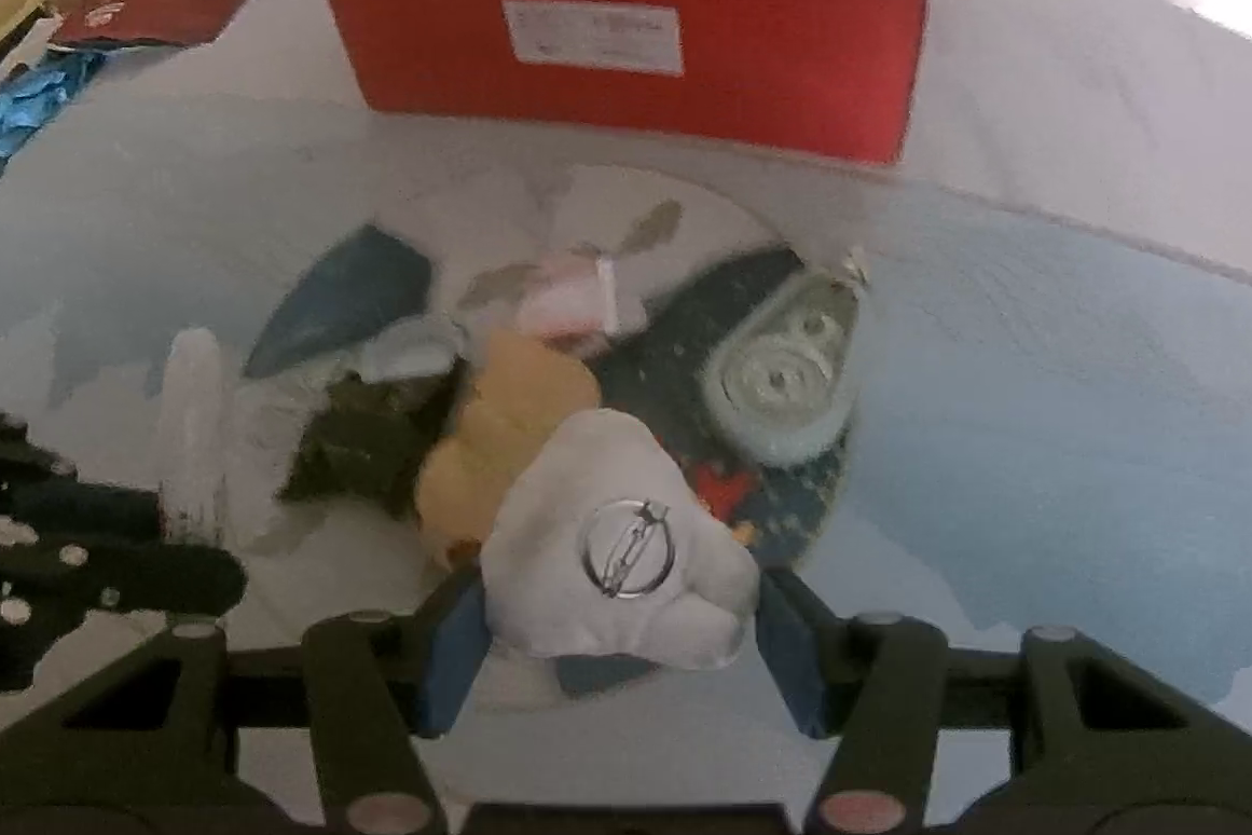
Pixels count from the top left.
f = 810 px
**Which of the red box at (751,1) or the white plush would leave less free room in a box after being packed?**
The red box

**Would a computed width ratio of the red box at (751,1) over the white plush below one be a mistake?**
Yes

